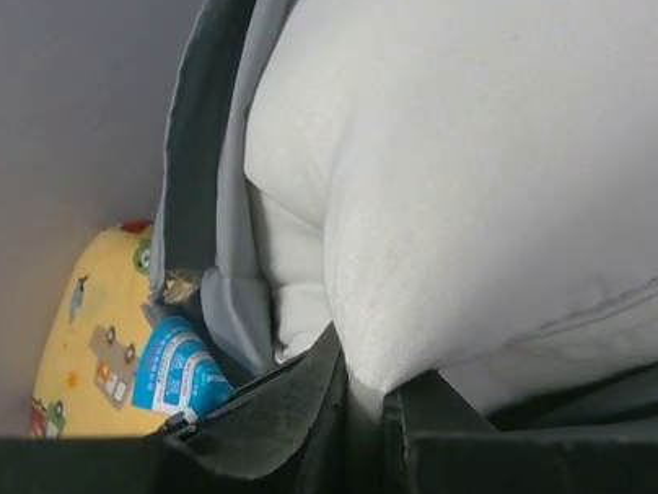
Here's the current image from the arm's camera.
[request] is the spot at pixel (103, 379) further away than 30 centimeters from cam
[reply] yep
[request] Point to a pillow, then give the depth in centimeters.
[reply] (564, 123), 12.1 centimeters
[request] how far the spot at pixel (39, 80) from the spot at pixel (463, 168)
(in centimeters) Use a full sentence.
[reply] The 3D distance between the spot at pixel (39, 80) and the spot at pixel (463, 168) comes to 71.7 centimeters.
